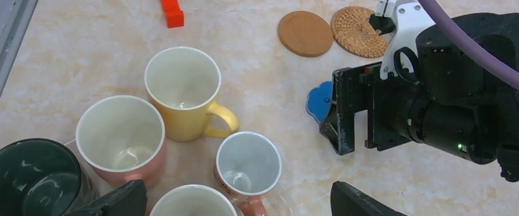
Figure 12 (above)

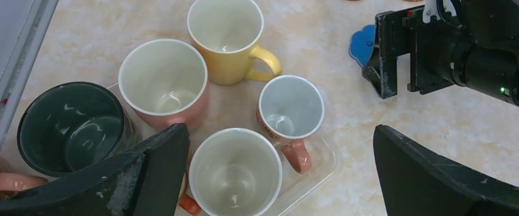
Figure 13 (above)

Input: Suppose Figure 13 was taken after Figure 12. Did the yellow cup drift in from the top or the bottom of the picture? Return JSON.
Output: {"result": "the bottom"}
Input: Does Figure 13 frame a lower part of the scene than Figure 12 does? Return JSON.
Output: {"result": "yes"}
